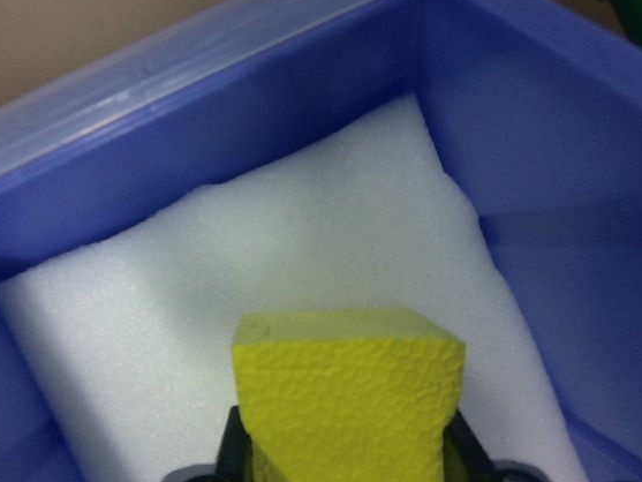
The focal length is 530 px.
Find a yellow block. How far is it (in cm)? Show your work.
Position in the image: (349, 393)
Edge pixels: (241, 414), (452, 414)
Apparent size = 452 − 241 = 211 px
Real size ≈ 5.3 cm
Depth = focal length × real size ÷ apparent size = 530 × 5.3 ÷ 211 = 13.3 cm
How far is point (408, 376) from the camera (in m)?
0.132
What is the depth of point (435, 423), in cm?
13.3
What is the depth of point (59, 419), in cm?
20.0
